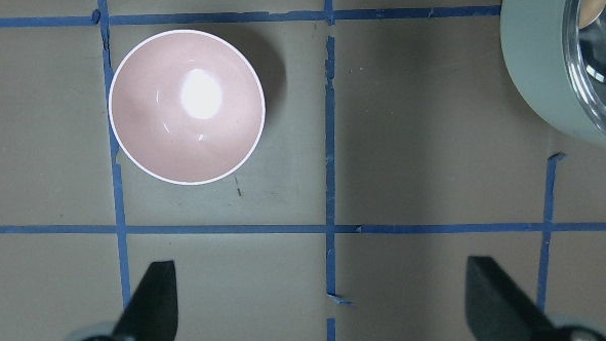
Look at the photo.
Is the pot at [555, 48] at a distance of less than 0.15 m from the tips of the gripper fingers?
No
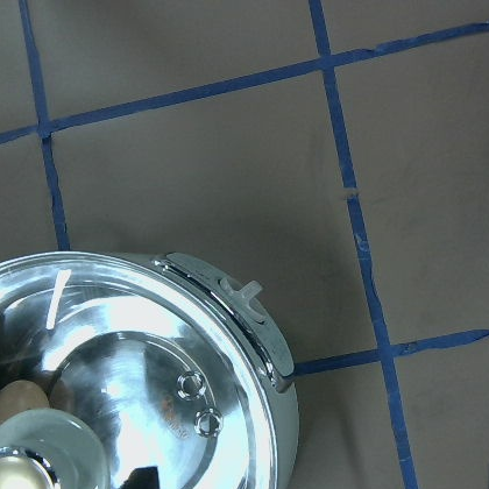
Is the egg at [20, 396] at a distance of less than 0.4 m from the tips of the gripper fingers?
Yes
